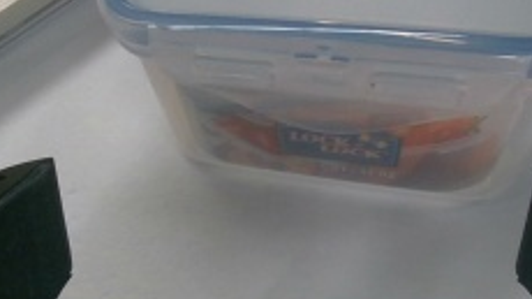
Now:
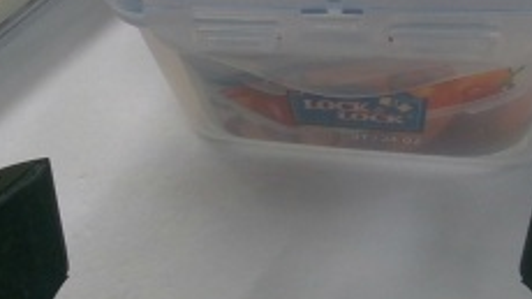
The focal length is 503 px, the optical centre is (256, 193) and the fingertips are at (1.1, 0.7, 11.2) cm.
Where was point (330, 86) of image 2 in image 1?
[315, 122]
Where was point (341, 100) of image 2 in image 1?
[324, 135]
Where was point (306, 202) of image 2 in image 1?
[288, 226]
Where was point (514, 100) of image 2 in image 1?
[479, 144]
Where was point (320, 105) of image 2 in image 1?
[304, 138]
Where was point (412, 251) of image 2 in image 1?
[387, 275]
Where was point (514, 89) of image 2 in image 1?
[479, 134]
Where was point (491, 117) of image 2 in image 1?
[458, 157]
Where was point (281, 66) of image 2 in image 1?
[271, 101]
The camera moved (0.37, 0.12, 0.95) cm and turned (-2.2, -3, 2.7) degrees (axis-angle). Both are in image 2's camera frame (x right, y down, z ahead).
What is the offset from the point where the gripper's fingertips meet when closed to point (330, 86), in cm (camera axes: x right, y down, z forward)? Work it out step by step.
Same point in image 1: (315, 122)
Lens distortion: small
Corrected for the turn = (315, 122) rotated by (2.2, 3, -2.7) degrees = (338, 98)
Shift in y = 98 - 86 = 12 px
Pixels from centre = 98 - 193 = -95 px
Depth = (focal length * move down - pixels from centre * move ahead) / shift = (503 * 0.12 - (-95) * 0.95) / 12 = (60.36 - (-90.25)) / 12 = 150.61 / 12 = 12.6 cm
Right of the camera = (x - centre x) * depth / focal length = (330 - 256) * 12.6 / 503 = 1.9 cm
Down from the camera = (y - centre y) * depth / focal length = (86 - 193) * 12.6 / 503 = -2.7 cm
Offset = (right, down, depth) - fingertips = (1.9, -2.7, 12.6) - (1.1, 0.7, 11.2) = (0.8, -3.4, 1.4) cm
Is that point where the fingertips would close? no
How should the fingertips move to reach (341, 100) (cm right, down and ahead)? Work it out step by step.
Same point in image 1: (324, 135)
Lens distortion: small
Corrected for the turn = (324, 135) rotated by (2.2, 3, -2.7) degrees = (348, 111)
Shift in y = 111 - 100 = 11 px
Pixels from centre = 111 - 193 = -82 px
Depth = (focal length * move down - pixels from centre * move ahead) / shift = (503 * 0.12 - (-82) * 0.95) / 11 = (60.36 - (-77.9)) / 11 = 138.26 / 11 = 12.6 cm
Right of the camera = (x - centre x) * depth / focal length = (341 - 256) * 12.6 / 503 = 2.1 cm
Down from the camera = (y - centre y) * depth / focal length = (100 - 193) * 12.6 / 503 = -2.3 cm
Offset = (right, down, depth) - fingertips = (2.1, -2.3, 12.6) - (1.1, 0.7, 11.2) = (1.0, -3.0, 1.4) cm
Is that point where the fingertips would close? no
